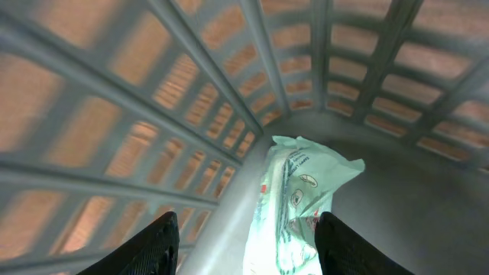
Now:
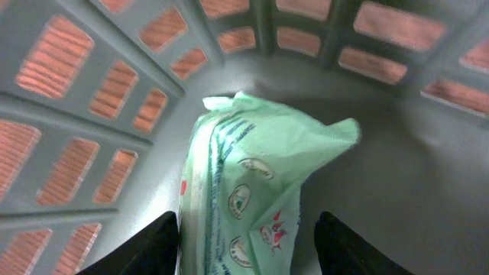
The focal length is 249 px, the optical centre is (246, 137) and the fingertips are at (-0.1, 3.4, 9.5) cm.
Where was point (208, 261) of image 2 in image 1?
[279, 229]
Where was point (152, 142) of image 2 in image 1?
[242, 163]
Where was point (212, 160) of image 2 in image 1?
[285, 174]
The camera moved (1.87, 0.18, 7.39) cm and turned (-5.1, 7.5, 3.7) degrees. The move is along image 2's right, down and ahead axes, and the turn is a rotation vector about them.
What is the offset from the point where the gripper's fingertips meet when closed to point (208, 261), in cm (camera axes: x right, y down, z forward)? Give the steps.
In image 1: (279, 229)
Lens distortion: small
Corrected for the turn = (279, 229) rotated by (5.1, -7.5, -3.7) degrees = (251, 203)
Shift in y = 203 - 261 = -58 px
Pixels from centre = 203 - 137 = 66 px
Depth = (focal length * move down - pixels from centre * move ahead) / shift = (249 * 0.18 - 66 * 7.39) / (-58) = (44.82 - 487.74) / (-58) = -442.92 / (-58) = 7.6 cm
Right of the camera = (x - centre x) * depth / focal length = (208 - 246) * 7.6 / 249 = -1.2 cm
Down from the camera = (y - centre y) * depth / focal length = (261 - 137) * 7.6 / 249 = 3.8 cm
From the fingertips = (right, down, depth) - fingertips = (-1.2, 3.8, 7.6) - (-0.1, 3.4, 9.5) = (-1.1, 0.4, -1.9) cm
Between the fingers? yes
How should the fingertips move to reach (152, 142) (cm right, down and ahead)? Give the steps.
In image 1: (242, 163)
Lens distortion: small
Corrected for the turn = (242, 163) rotated by (5.1, -7.5, -3.7) degrees = (210, 142)
Shift in x = 210 - 152 = 58 px
Pixels from centre = 210 - 246 = -36 px
Depth = (focal length * move right - pixels from centre * move ahead) / shift = (249 * 1.87 - (-36) * 7.39) / 58 = (465.63 - (-266.04)) / 58 = 731.67 / 58 = 12.6 cm
Right of the camera = (x - centre x) * depth / focal length = (152 - 246) * 12.6 / 249 = -4.8 cm
Down from the camera = (y - centre y) * depth / focal length = (142 - 137) * 12.6 / 249 = 0.3 cm
From the fingertips = (right, down, depth) - fingertips = (-4.8, 0.3, 12.6) - (-0.1, 3.4, 9.5) = (-4.7, -3.1, 3.1) cm
Between the fingers? no
